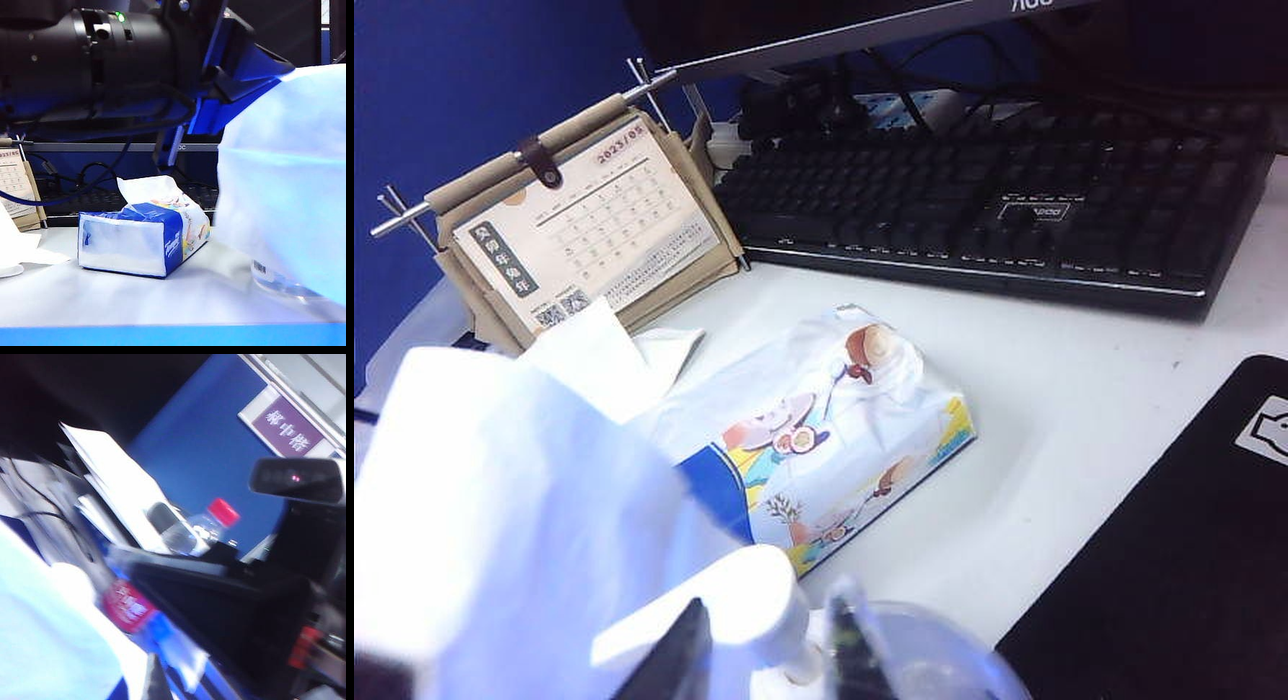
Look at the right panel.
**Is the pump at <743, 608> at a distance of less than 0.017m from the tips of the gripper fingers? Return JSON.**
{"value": false}

